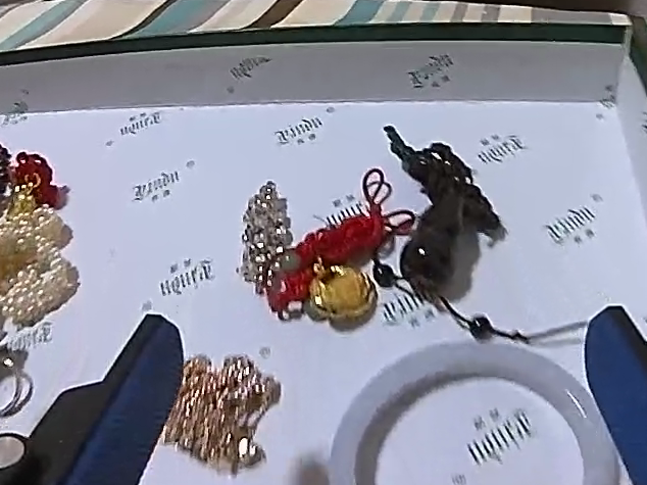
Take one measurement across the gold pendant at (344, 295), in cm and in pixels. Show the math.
Physical size: about 2.0 cm
Endpoints: (310, 288), (376, 303)
Size in pixels = sqrt((376 - 310)^2 + (303 - 288)^2) = 68 px
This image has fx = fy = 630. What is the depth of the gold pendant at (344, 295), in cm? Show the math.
Distance = focal length * physical size / size in pixels = 630 * 2.0 / 68 = 18.5 cm
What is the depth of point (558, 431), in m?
0.146
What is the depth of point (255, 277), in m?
0.190
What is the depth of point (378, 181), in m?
0.218
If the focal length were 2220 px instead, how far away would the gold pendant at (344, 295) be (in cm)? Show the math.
Distance = focal length * physical size / size in pixels = 2220 * 2.0 / 68 = 65.3 cm
